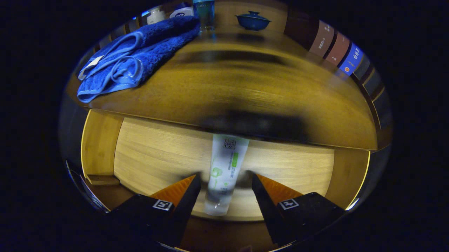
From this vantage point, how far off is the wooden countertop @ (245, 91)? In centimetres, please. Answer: 7.1 cm
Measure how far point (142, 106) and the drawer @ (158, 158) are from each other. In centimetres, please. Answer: 12.6 cm
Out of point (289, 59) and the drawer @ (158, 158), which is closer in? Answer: Point (289, 59)
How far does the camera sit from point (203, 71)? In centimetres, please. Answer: 7.6 cm
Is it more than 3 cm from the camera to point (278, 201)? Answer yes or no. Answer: Yes
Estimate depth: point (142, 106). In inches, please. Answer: 2.7 in
